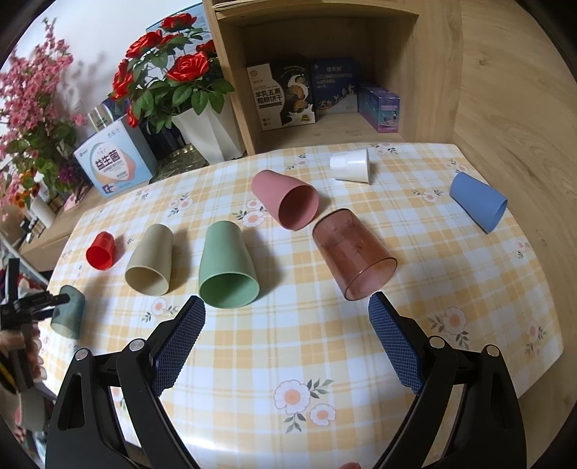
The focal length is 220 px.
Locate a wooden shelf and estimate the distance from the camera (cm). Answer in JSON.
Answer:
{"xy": [325, 129], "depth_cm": 60.1}

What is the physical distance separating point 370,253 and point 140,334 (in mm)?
333

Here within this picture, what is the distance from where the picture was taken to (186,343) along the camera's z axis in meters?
0.086

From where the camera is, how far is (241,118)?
0.424 meters

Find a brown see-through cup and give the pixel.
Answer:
(352,254)

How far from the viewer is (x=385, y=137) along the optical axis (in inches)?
20.87

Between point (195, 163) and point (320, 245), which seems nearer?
point (320, 245)

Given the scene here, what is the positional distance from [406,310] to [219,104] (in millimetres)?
452

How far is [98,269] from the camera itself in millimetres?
353

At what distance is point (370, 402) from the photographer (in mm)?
174

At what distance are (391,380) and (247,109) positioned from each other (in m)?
0.571

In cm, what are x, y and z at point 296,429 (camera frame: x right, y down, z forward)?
(1.2, 19.7, 16.9)

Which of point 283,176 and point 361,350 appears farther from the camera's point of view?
point 283,176

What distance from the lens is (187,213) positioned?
0.417m

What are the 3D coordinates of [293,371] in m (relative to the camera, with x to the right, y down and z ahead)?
(0.009, 0.143, 0.213)

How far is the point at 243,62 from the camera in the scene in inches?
18.39

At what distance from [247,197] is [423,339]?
38.0cm

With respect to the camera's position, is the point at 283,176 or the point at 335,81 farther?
the point at 335,81

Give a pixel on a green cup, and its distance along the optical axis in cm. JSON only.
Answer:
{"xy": [227, 266], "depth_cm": 23.2}

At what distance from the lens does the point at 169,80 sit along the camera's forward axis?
308mm
